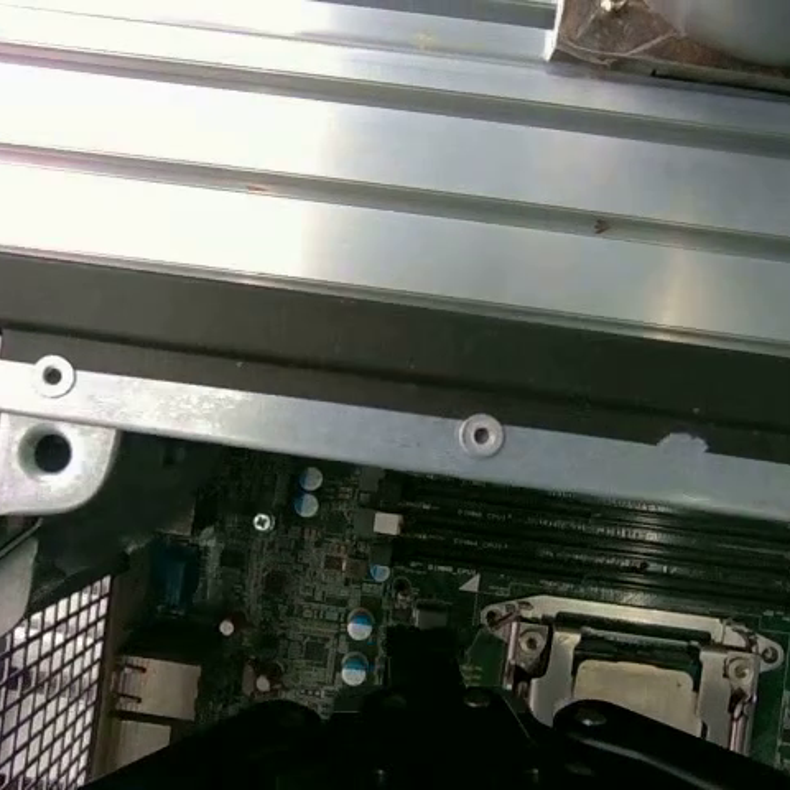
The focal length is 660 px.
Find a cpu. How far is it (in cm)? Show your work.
Pixel: (641, 678)
Edge pixels: (576, 671), (695, 704)
Size in pixels = √((695 - 576)² + (704 - 671)²) = 123 px
Physical size ≈ 4.0 cm
Depth = focal length · physical size / size in pixels = 660 · 4.0 / 123 = 21.5 cm
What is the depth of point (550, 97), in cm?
25.0
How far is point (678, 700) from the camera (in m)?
0.21
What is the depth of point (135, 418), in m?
0.08
